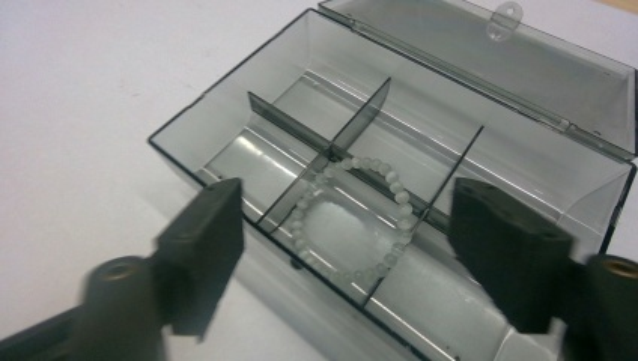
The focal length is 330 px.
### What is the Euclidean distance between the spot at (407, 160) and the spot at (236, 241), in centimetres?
about 13.2 cm

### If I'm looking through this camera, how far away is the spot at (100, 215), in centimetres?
about 18.2 cm

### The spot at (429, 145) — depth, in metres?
about 0.200 m

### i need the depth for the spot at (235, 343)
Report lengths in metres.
about 0.151 m

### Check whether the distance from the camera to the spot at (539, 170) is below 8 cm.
no

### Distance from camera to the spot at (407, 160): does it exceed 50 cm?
no

